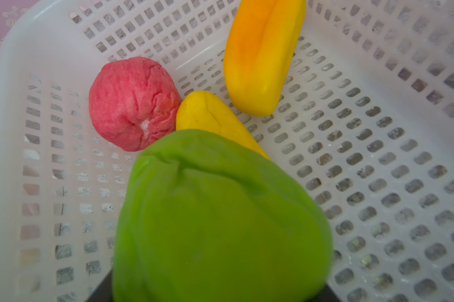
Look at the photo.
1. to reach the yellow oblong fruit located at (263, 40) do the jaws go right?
yes
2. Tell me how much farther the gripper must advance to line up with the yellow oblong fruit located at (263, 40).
It's 9.8 cm.
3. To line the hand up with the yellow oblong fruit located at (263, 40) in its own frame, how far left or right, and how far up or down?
Go 3.8 cm right and 6.7 cm up.
